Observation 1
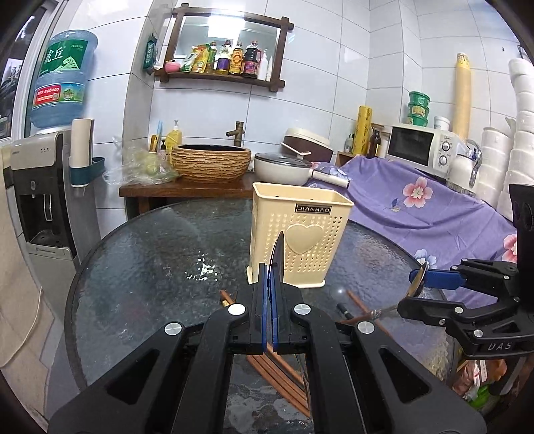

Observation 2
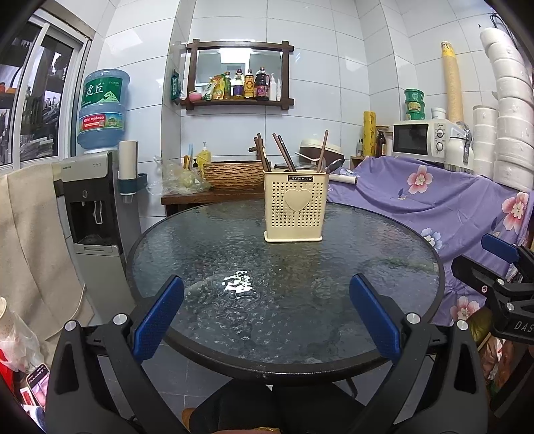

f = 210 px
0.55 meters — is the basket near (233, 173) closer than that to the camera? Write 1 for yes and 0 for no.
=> 0
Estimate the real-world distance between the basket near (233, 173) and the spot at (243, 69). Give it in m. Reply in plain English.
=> About 0.868 meters apart.
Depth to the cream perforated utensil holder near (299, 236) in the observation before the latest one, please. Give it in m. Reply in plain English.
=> Roughly 0.284 meters.
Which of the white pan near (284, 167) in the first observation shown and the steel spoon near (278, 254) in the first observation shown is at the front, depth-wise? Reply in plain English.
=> It looks like the steel spoon is nearer.
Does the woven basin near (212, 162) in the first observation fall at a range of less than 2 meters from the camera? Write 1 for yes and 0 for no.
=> 1
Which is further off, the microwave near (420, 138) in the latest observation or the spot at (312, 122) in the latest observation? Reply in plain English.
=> The farther one is the spot at (312, 122) in the latest observation.
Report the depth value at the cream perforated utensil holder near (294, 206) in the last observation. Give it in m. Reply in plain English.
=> Roughly 0.437 meters from the viewpoint.
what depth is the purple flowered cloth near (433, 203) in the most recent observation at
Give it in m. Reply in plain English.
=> Somewhere near 0.697 meters.
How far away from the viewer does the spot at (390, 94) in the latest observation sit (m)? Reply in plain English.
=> Around 1.137 meters.
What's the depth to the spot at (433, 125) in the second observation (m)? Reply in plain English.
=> About 0.760 meters from the camera.
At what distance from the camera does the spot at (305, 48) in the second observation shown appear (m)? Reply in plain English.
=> The spot at (305, 48) in the second observation shown sits about 1.193 meters away.
